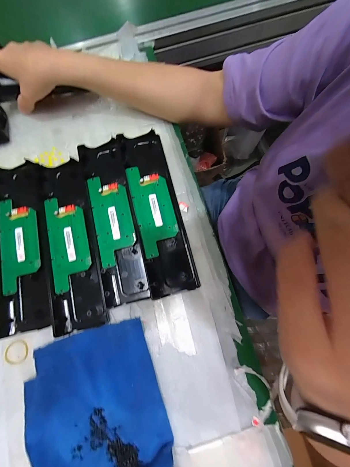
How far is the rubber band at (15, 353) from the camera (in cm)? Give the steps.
Opposite edges: (16, 340), (16, 364)
Real span ≈ 3.3 cm
Span in pixels = 364 − 340 = 24 px
Focal length ≈ 200 px
Depth = focal length × real span / span in pixels = 200 × 3.3 / 24 = 27.5 cm
